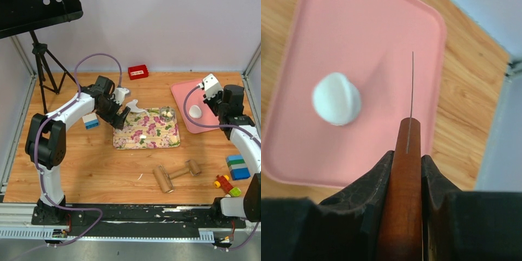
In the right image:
- How far should the jaws open to grab the dough located at [336, 98]? In inches, please. Answer in JSON.
- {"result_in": 2.5}
- farther from camera: the dough located at [336, 98] or the thin blade located at [412, 81]? Answer in JSON.
- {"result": "thin blade"}
